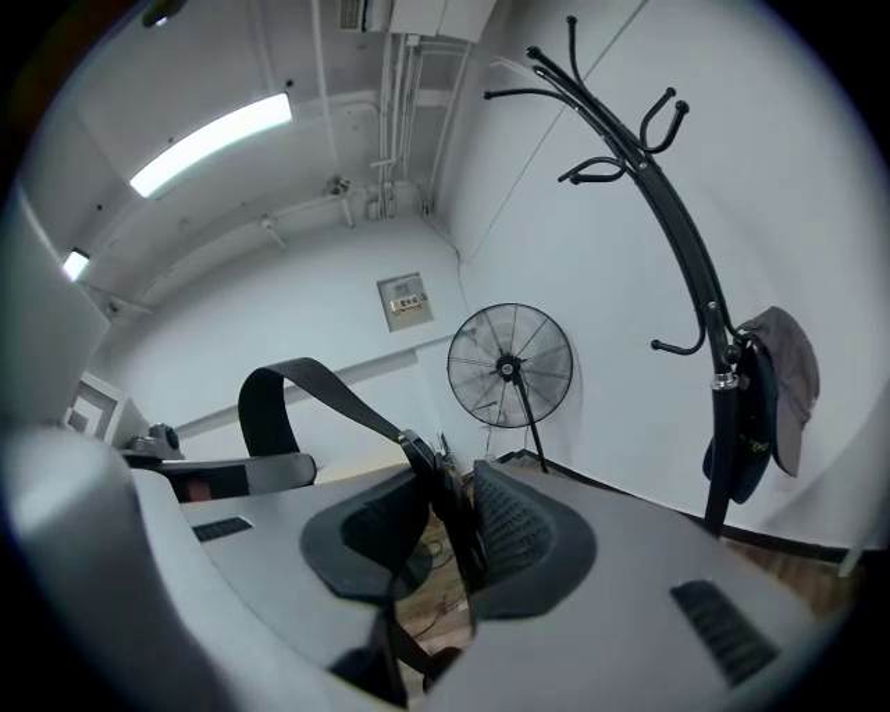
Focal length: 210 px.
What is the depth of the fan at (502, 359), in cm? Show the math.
Real size: about 85.8 cm
Endpoints: (461, 327), (559, 404)
Size in the image = sqrt((559 - 461)^2 + (404 - 327)^2) = 125 px
Distance = focal length * real size / size in the image = 210 * 85.8 / 125 = 144.1 cm
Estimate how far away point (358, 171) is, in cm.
155.8
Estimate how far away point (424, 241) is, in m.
2.325
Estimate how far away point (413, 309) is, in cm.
223.4
